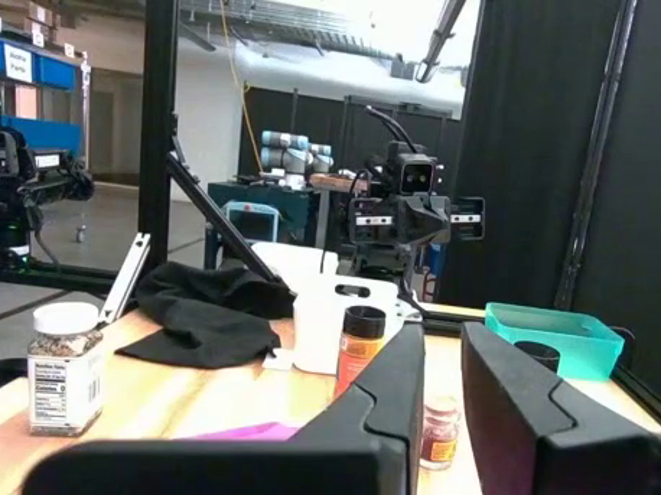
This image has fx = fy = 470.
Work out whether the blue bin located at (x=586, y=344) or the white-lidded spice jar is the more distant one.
The more distant is the blue bin.
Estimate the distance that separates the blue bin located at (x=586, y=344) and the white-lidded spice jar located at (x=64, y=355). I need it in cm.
~61.0 cm
